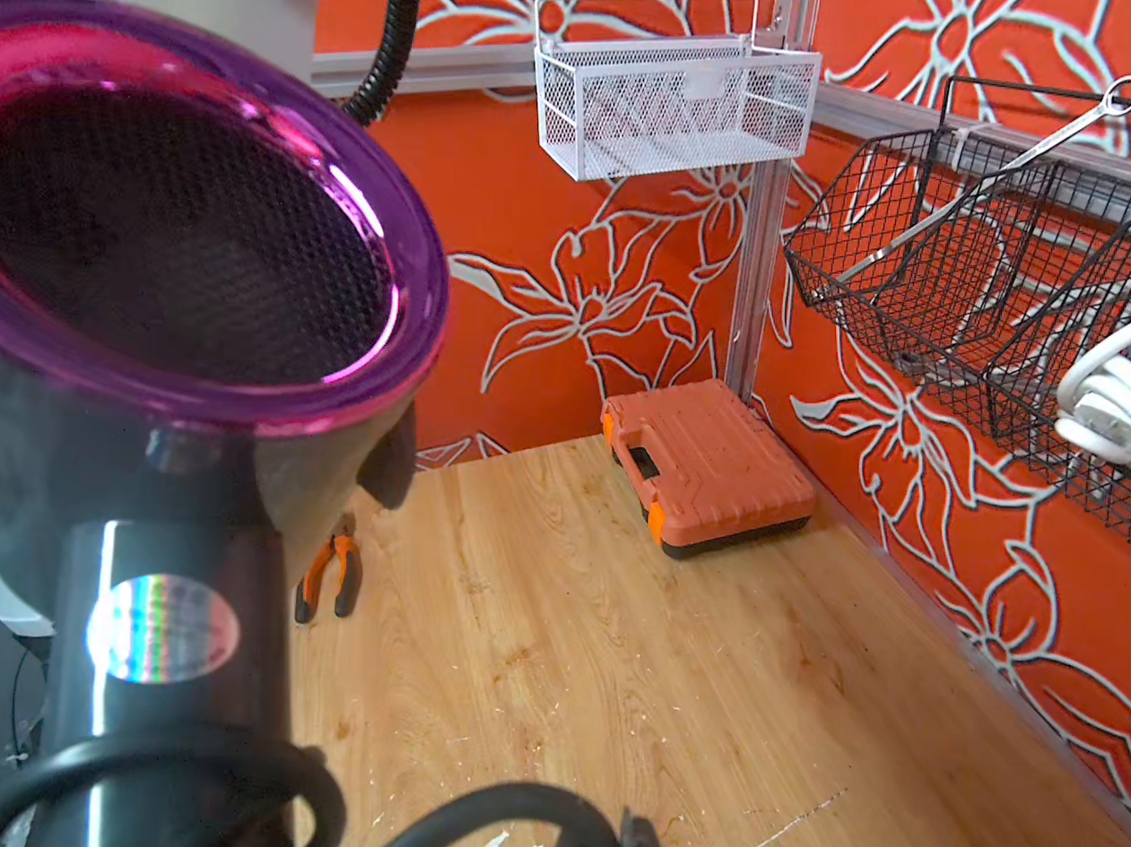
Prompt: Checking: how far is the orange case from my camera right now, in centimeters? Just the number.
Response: 71.1

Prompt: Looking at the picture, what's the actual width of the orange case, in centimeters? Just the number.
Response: 19.7

